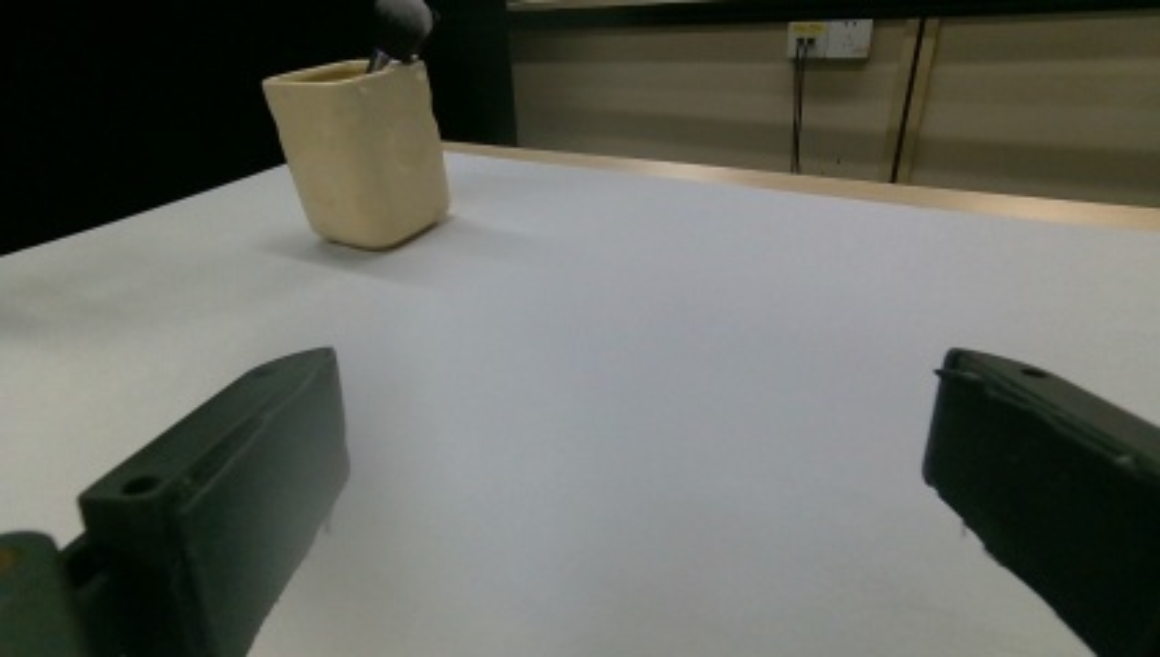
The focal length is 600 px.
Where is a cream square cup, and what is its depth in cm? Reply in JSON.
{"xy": [362, 132], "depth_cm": 35.5}
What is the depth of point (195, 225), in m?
0.483
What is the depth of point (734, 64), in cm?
141.6
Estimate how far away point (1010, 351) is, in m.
0.245
